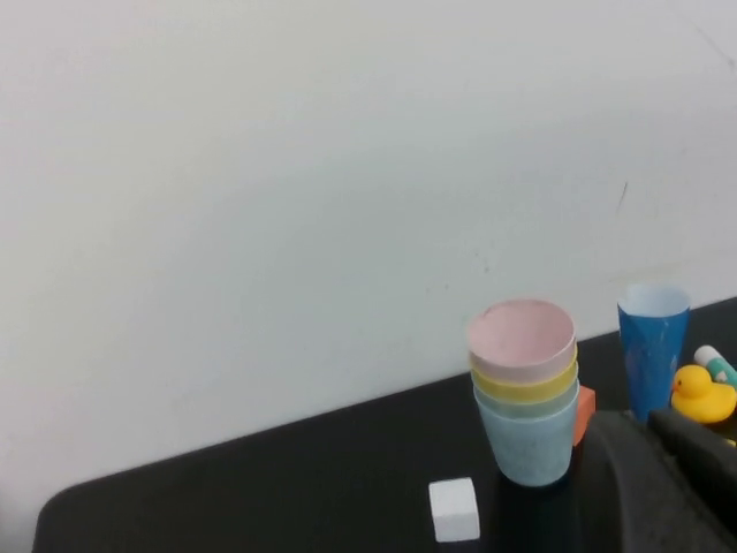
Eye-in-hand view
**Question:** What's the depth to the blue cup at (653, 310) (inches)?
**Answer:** 22.9 inches

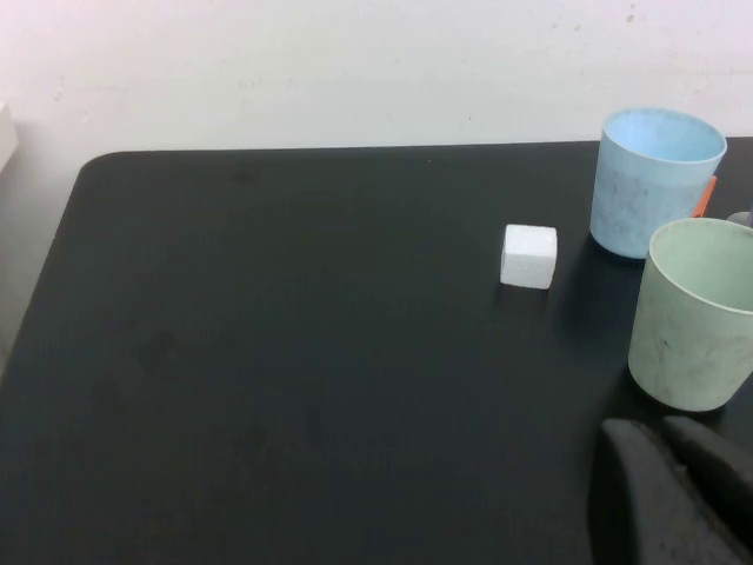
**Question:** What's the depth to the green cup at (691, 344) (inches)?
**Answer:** 14.8 inches

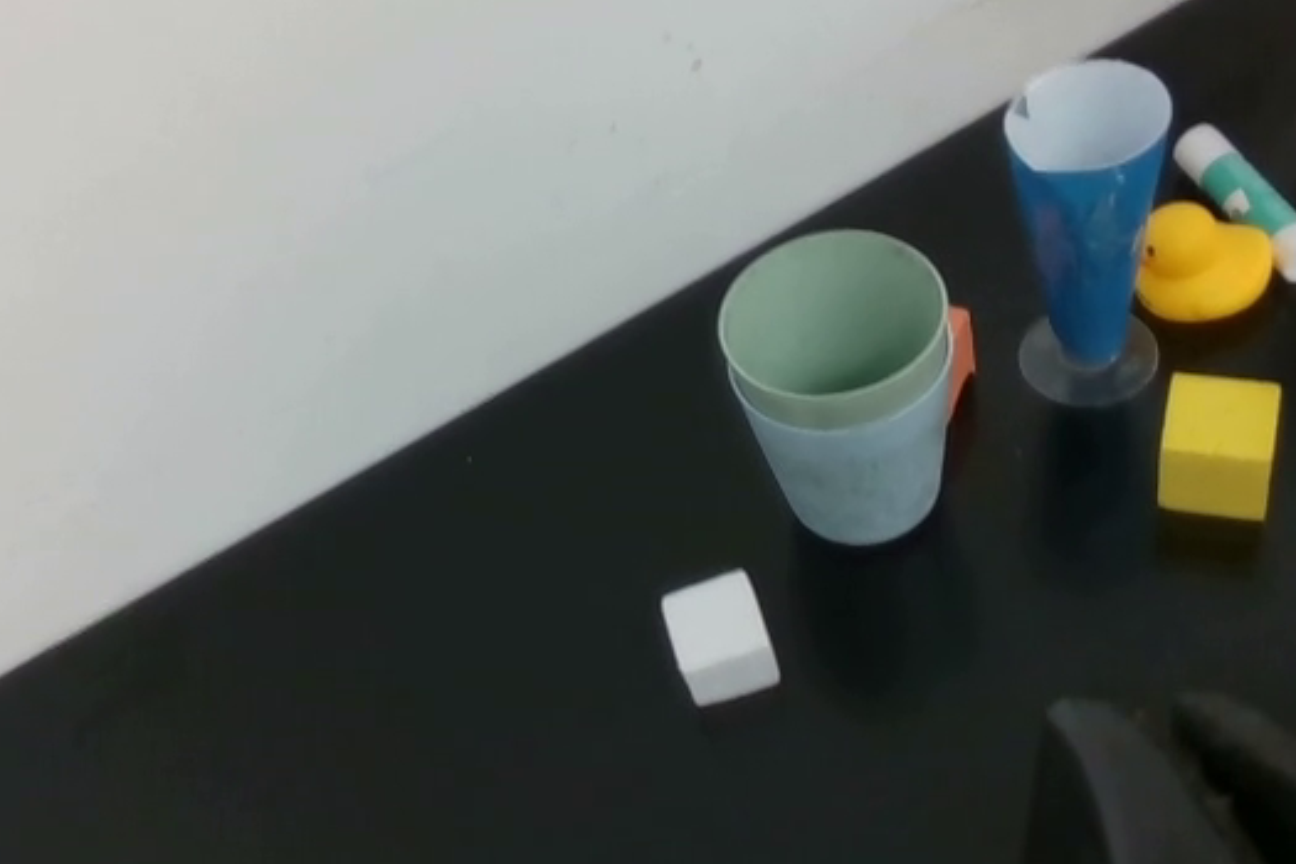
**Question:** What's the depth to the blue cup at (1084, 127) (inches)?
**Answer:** 21.6 inches

